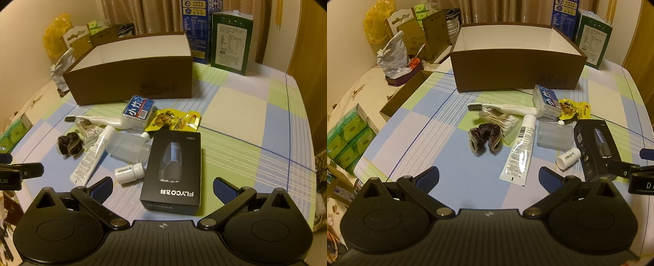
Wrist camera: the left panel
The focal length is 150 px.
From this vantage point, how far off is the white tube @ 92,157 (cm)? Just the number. 27
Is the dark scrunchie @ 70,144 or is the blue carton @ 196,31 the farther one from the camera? blue carton
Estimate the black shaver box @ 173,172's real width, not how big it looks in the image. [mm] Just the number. 76
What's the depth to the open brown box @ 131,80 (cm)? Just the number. 33
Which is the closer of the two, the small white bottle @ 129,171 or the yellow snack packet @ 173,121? small white bottle
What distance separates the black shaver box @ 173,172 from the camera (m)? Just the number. 0.21
